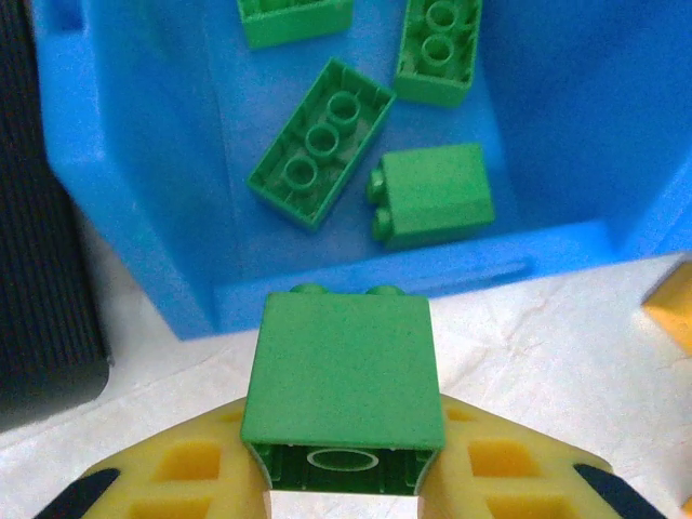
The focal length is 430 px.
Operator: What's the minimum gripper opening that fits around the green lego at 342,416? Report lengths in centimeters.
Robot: It's about 3.2 cm across.
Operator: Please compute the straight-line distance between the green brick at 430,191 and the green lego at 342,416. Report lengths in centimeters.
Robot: ~10.7 cm
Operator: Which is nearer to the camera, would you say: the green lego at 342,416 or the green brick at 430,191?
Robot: That would be the green lego.
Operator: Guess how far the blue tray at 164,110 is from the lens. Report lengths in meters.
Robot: Roughly 0.117 m from the viewpoint.
